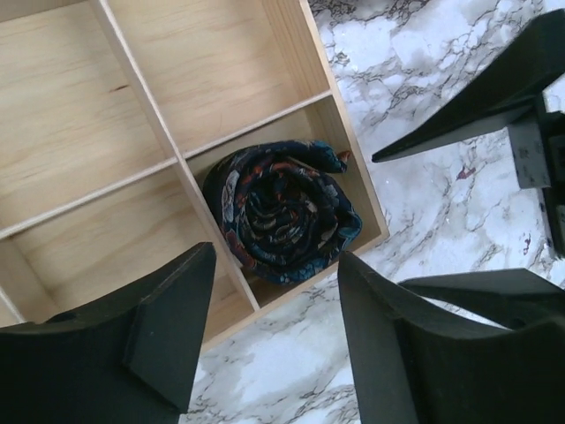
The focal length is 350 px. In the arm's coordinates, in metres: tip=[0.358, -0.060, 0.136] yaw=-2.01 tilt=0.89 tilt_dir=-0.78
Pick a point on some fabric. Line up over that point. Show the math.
Fabric: pixel (285, 216)
Going straight down, the gripper lands at: (238, 244)
Error right in the image: about 0.037 m
Error up in the image: about 0.014 m
Image right, in the arm's axes = (cos(yaw), sin(yaw)) = (cos(-2.01), sin(-2.01)) = (-0.425, -0.905)
Image up, in the arm's axes = (-sin(yaw), cos(yaw)) = (0.905, -0.425)
Move = error right * image right + error up * image up = 0.037 * (-0.425, -0.905) + 0.014 * (0.905, -0.425) = (-0.003, -0.039) m
Target = tip + move = (0.358, -0.060) + (-0.003, -0.039) = (0.355, -0.099) m
Length of the move = sqrt((-0.003)^2 + (-0.039)^2) = 0.039 m
Lined up to begin with (within 0.02 m)? 0.039 >= 0.02, so no
